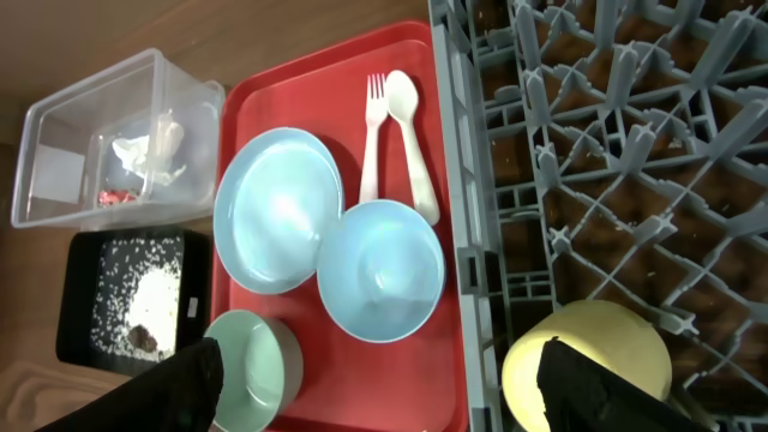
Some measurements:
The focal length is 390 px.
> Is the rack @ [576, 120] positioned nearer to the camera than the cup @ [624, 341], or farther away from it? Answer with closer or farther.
Farther
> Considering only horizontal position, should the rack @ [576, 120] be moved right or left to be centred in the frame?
Left
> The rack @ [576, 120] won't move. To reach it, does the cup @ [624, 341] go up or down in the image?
Up
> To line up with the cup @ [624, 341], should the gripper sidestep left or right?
Right
